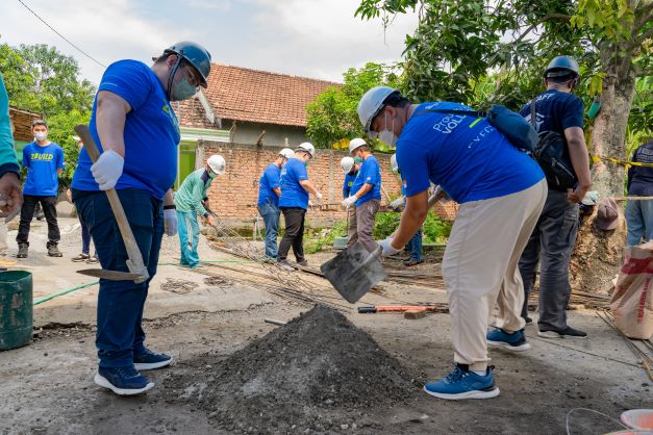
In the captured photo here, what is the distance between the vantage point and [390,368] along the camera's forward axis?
10.3 feet

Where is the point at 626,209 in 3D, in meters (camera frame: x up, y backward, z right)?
(0.11, -7.16, 4.32)

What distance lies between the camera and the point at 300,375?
288 cm

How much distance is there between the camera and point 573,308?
5520mm

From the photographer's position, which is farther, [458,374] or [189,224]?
[189,224]

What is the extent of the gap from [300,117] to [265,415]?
66.0 feet

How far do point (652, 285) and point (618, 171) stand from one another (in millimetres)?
2594

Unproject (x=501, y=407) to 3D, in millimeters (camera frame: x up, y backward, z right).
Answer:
(-1082, -2832, 996)

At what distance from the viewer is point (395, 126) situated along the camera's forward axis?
3.16m

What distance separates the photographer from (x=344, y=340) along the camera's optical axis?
3.21 metres

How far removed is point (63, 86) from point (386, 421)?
54.2 m

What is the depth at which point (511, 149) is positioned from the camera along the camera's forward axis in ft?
9.71

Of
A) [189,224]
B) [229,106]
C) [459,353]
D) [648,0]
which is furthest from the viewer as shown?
[229,106]

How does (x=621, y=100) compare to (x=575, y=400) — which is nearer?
(x=575, y=400)

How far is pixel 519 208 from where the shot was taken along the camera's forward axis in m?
2.86

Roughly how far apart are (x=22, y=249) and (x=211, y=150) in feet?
21.1

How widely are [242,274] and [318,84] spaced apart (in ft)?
64.0

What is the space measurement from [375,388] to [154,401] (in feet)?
4.18

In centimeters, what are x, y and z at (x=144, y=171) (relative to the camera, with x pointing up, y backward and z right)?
(27, -290, -106)

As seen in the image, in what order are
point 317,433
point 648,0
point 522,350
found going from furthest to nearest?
1. point 648,0
2. point 522,350
3. point 317,433

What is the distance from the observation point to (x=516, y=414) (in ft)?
8.96

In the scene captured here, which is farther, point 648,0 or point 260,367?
point 648,0

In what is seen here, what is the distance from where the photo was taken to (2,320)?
3658 millimetres
